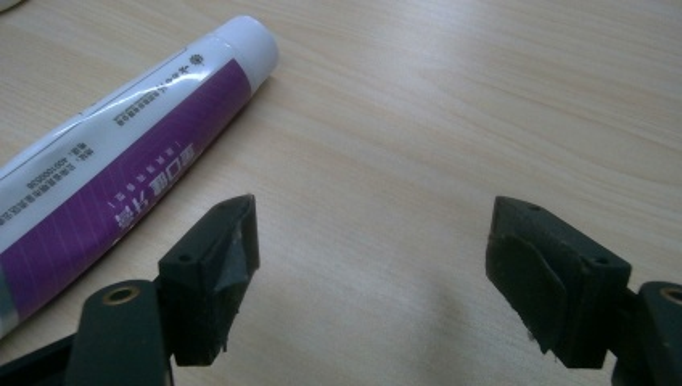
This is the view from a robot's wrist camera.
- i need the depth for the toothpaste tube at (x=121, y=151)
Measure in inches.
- It's roughly 4.6in from the lens.
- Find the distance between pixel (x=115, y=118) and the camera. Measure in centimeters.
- Close to 11.6cm.
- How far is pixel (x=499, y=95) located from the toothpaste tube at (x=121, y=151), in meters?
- That's roughly 0.164m.
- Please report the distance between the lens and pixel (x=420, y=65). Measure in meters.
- 0.179m, roughly.
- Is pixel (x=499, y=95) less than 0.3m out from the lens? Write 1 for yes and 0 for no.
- 1
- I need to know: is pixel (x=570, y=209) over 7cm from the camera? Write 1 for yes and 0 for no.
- 1
